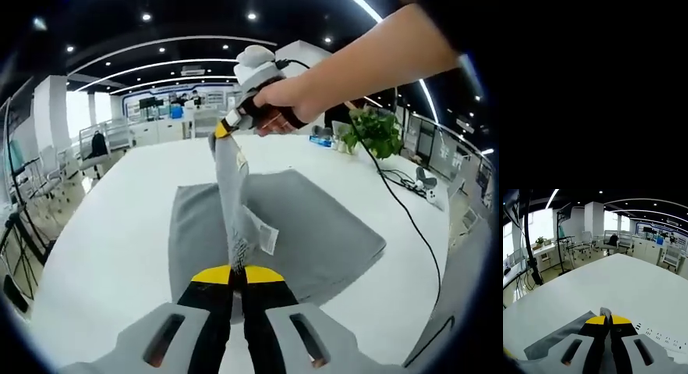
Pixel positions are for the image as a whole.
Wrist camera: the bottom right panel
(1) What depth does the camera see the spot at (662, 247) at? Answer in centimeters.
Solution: I'd say 156.5 centimeters.
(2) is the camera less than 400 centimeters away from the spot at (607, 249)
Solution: yes
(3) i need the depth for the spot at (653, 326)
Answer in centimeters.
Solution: 19.2 centimeters, roughly.
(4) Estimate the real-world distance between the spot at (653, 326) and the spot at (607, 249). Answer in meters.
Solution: Straight line: 2.316 meters.
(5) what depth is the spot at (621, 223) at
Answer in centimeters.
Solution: Approximately 480.9 centimeters.
